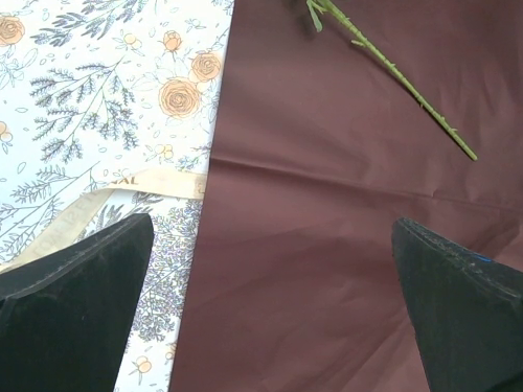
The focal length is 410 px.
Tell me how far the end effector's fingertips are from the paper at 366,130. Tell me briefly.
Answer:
Straight-line range from the fingertips to the paper at 366,130: 29.5 centimetres.
